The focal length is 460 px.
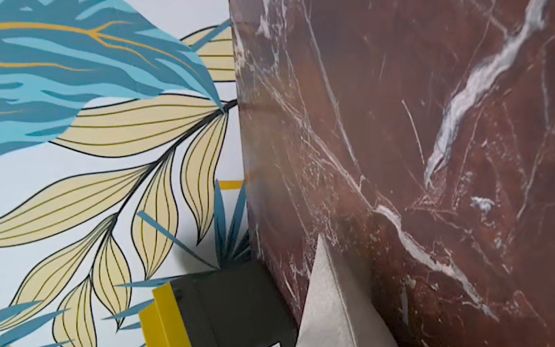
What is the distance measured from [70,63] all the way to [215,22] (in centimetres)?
14.8

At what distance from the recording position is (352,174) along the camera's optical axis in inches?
12.96

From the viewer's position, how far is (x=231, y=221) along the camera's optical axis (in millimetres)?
793

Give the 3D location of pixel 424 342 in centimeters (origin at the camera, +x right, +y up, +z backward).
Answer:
(9.9, -10.7, -29.6)

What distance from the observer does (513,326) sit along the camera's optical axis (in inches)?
7.89

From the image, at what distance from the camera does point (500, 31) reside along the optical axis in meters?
0.160

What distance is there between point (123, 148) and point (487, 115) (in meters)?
0.519

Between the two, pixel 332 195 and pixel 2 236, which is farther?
pixel 2 236

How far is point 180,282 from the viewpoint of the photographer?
0.717m

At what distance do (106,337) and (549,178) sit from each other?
2.825 ft

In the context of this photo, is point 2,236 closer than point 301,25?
No

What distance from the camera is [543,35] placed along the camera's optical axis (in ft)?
0.464

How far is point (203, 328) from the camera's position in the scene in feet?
2.143

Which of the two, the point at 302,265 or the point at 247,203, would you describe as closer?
the point at 302,265

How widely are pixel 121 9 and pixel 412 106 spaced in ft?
1.218

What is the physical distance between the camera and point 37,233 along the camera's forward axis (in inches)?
26.43

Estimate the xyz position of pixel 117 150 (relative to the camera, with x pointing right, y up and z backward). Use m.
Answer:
(-0.182, 0.026, -0.624)

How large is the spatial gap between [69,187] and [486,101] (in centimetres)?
56.7

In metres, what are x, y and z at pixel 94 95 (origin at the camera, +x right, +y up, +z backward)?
(-0.187, 0.079, -0.564)

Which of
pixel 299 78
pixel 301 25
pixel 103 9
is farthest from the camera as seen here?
pixel 103 9

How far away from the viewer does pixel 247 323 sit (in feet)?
2.165

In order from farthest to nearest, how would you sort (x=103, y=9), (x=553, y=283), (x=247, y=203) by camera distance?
(x=247, y=203), (x=103, y=9), (x=553, y=283)

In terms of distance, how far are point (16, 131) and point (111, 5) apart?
169 mm
